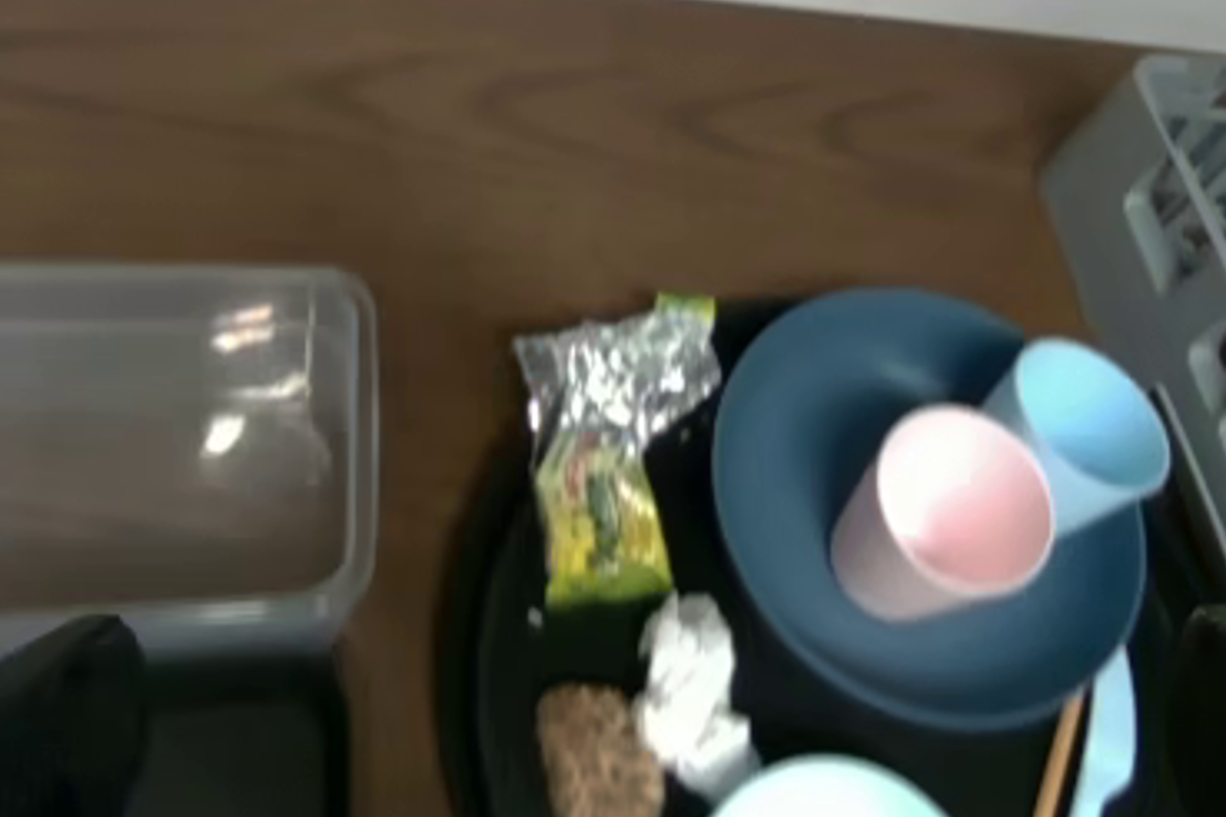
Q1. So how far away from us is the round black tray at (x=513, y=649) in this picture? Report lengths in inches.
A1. approx. 17.4 in

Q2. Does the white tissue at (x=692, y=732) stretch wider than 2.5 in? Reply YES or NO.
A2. NO

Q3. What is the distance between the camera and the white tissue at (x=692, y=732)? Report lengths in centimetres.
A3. approx. 40.3 cm

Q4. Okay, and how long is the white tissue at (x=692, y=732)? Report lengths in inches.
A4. approx. 2.9 in

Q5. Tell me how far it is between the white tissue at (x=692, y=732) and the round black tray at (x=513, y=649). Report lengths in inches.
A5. approx. 3.3 in

